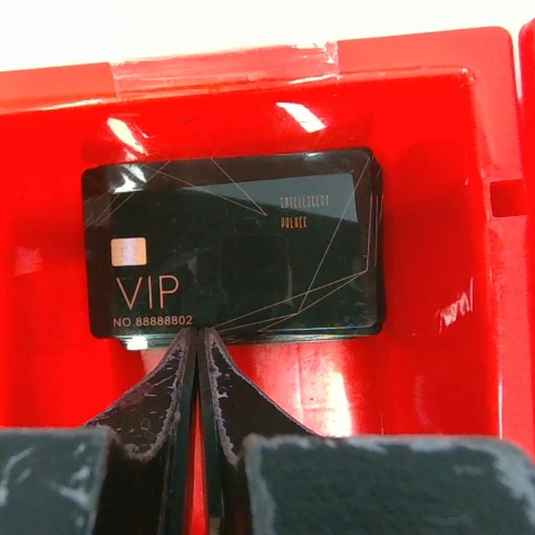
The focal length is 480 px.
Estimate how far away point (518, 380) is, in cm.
9.5
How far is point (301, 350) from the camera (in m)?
0.171
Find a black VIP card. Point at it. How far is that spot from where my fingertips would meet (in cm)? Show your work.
Where the fingertips would meet: pixel (198, 337), depth ≈ 14.9 cm
Black VIP card: pixel (235, 247), depth ≈ 14.3 cm
Forward = object depth - fingertip depth = 14.3 - 14.9 = -0.6 cm
Right of the fingertips ≈ 1.1 cm
Down from the fingertips ≈ -2.7 cm
Distance = √(forward² + right² + down²) = √((-0.6)² + 1.1² + (-2.7)²) = 3.0 cm
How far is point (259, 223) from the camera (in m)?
0.142
